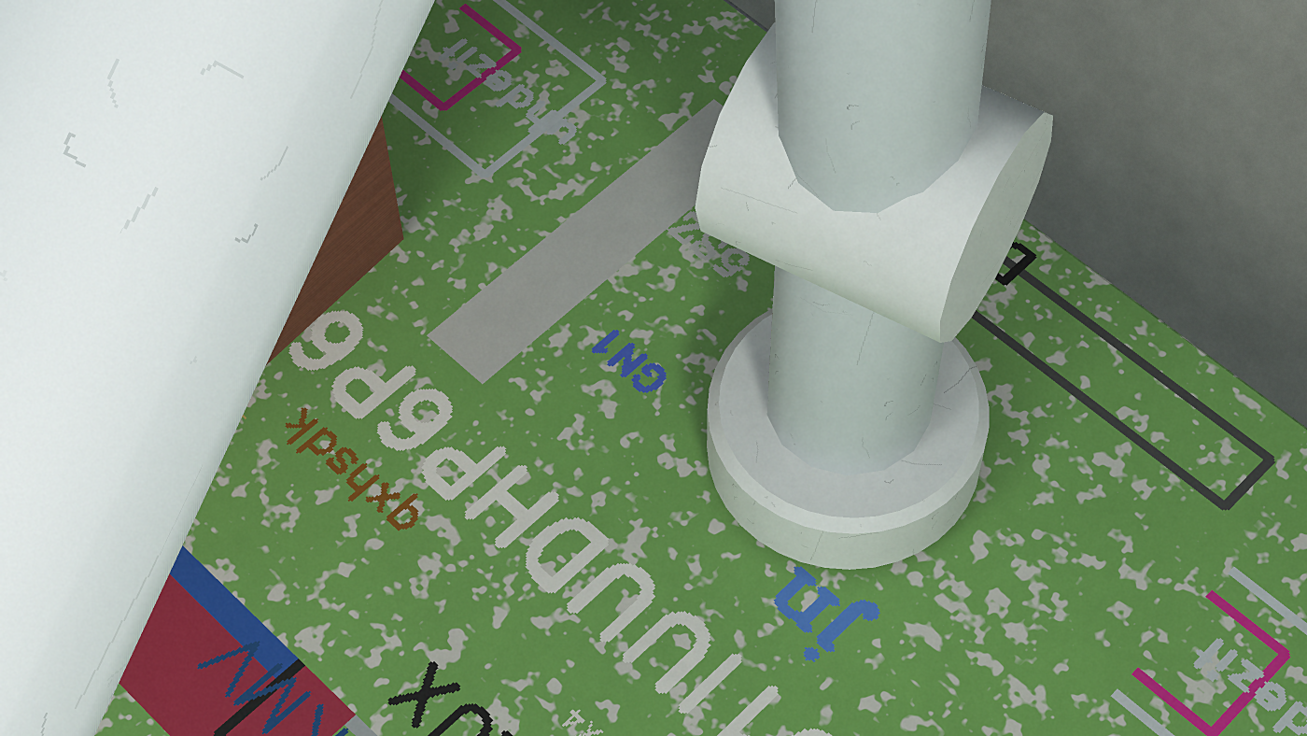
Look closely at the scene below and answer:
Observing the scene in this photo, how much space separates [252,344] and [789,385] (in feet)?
1.686

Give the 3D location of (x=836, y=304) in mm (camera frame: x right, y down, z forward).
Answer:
(56, -19, 728)

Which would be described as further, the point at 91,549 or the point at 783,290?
the point at 783,290

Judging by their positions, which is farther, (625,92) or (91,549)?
(625,92)

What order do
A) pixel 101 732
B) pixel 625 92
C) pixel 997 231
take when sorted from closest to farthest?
pixel 997 231
pixel 101 732
pixel 625 92

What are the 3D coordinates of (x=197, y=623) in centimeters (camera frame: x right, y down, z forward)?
(-16.0, 8.9, 82.8)

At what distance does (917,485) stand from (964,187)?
0.169 metres

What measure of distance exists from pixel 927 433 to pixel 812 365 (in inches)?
3.05

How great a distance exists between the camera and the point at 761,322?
2.784ft

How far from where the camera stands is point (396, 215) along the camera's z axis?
89.7 centimetres

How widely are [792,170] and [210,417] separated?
0.422 meters

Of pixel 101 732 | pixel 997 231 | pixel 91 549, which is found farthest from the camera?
pixel 101 732

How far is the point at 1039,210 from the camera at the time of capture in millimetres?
1535

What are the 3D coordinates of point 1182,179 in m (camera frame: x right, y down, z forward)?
(0.313, -0.111, 1.399)

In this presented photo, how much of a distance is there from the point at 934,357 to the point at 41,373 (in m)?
0.539

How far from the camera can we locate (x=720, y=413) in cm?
82.9

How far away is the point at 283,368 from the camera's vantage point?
88.2 centimetres

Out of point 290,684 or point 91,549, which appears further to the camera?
point 290,684

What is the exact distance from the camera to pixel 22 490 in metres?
0.261

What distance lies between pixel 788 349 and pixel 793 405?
0.032 meters

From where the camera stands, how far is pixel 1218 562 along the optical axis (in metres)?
0.835

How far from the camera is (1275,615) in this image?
82.4cm

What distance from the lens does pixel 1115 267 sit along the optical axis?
1.512m
